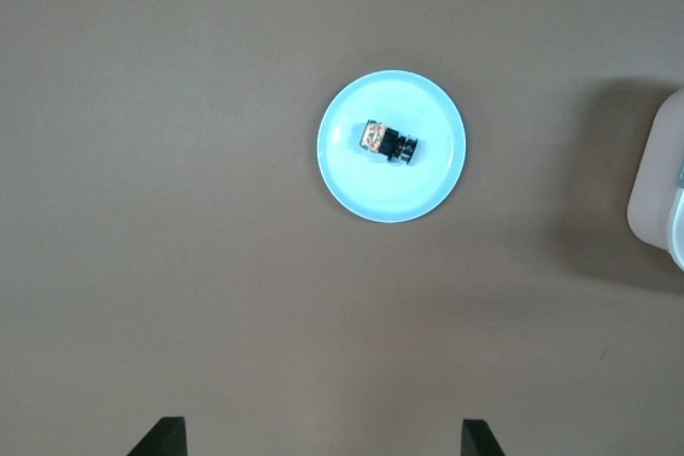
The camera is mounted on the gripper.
Q1. To pick up the light blue plate at [383, 191], how wide is it across?
A1. 0.184 m.

